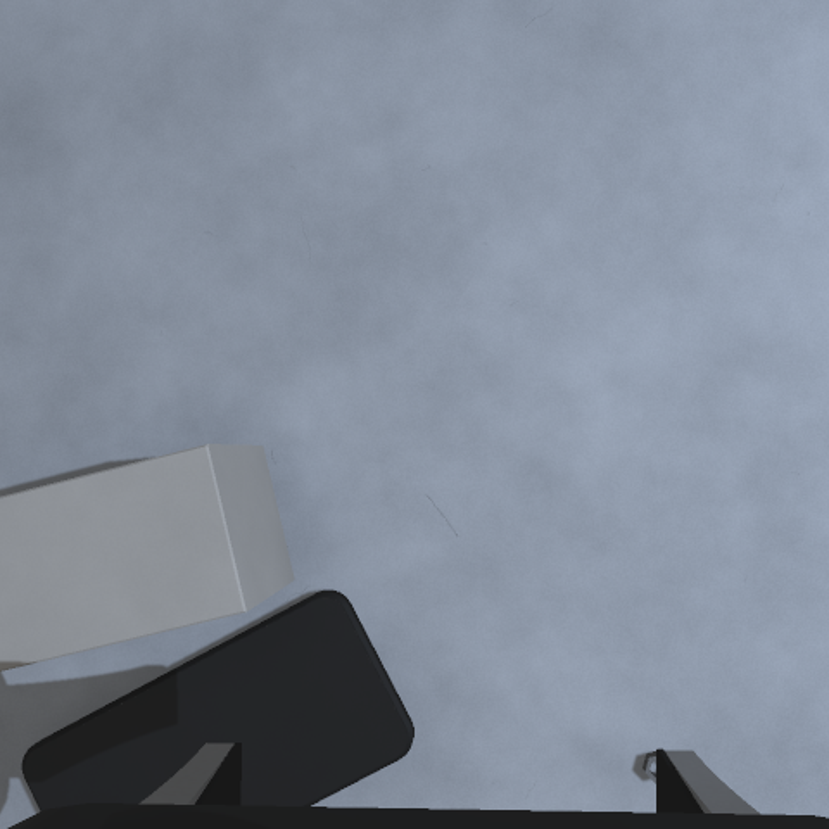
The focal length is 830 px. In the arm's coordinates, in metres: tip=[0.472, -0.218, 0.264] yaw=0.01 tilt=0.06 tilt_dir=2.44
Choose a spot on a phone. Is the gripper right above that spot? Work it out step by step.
Phone: at (254, 695)
Going straight down, the gripper lands at: (469, 609)
Error right in the picture ~ -0.079 m
Error up in the picture ~ -0.032 m
Picture right, in the arm's axes = (cos(yaw), sin(yaw)) = (cos(0.01), sin(0.01)) = (1.000, 0.010)
Picture up, in the arm's axes = (-sin(yaw), cos(yaw)) = (-0.010, 1.000)
Move = error right * picture right + error up * picture up = -0.079 * (1.000, 0.010) + (-0.032) * (-0.010, 1.000) = (-0.079, -0.033) m
Goal = tip + move = (0.472, -0.218) + (-0.079, -0.033) = (0.393, -0.251) m
Distance to move = sqrt((-0.079)**2 + (-0.033)**2) = 0.086 m
Lined up (within 0.02 m)? 0.086 >= 0.02, so no
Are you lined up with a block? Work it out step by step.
Block: at (83, 563)
Going straight down, the gripper lands at: (469, 609)
Error right in the picture ~ -0.119 m
Error up in the picture ~ 0.023 m
Picture right, in the arm's axes = (cos(yaw), sin(yaw)) = (cos(0.01), sin(0.01)) = (1.000, 0.010)
Picture up, in the arm's axes = (-sin(yaw), cos(yaw)) = (-0.010, 1.000)
Move = error right * picture right + error up * picture up = -0.119 * (1.000, 0.010) + 0.023 * (-0.010, 1.000) = (-0.119, 0.022) m
Goal = tip + move = (0.472, -0.218) + (-0.119, 0.022) = (0.353, -0.196) m
Distance to move = sqrt((-0.119)**2 + 0.022**2) = 0.121 m
Lined up (within 0.02 m)? 0.121 >= 0.02, so no
